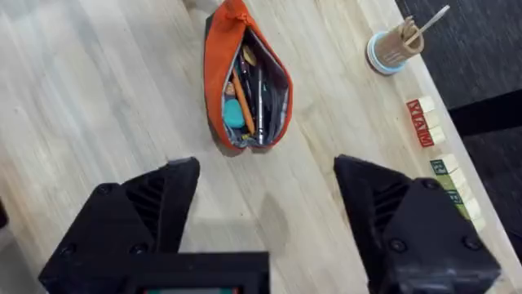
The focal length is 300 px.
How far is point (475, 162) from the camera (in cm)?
174.9
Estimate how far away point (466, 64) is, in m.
1.858
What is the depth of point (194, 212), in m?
0.430
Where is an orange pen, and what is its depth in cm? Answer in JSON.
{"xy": [240, 93], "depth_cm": 42.8}
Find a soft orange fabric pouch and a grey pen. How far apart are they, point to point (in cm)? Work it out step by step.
Soft orange fabric pouch: at (231, 24), depth ≈ 40.0 cm
Grey pen: at (259, 118), depth ≈ 42.6 cm
Offset across the image ≈ 12.9 cm
Depth offset = 42.6 - 40.0 = 2.6 cm
Total distance = sqrt(offset across the image^2 + depth offset^2) = sqrt(12.9^2 + 2.6^2) = 13.2 cm
